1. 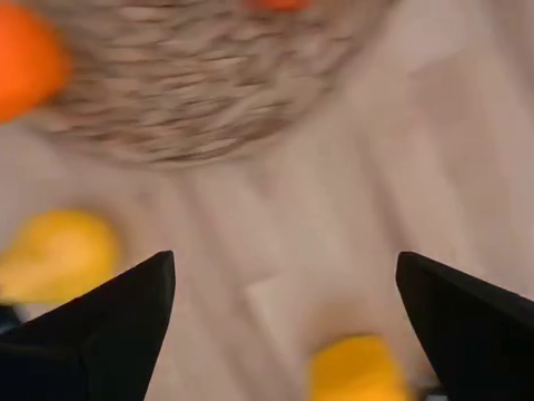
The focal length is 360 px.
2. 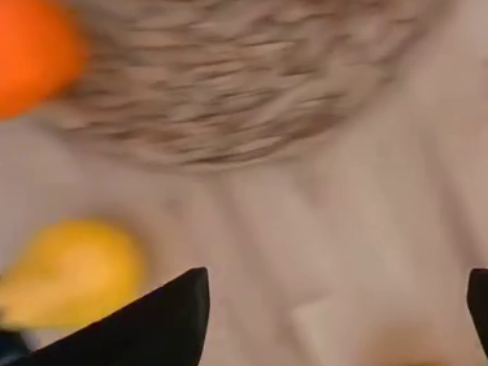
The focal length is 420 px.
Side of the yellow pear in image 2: left.
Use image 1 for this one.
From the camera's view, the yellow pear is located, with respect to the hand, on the left.
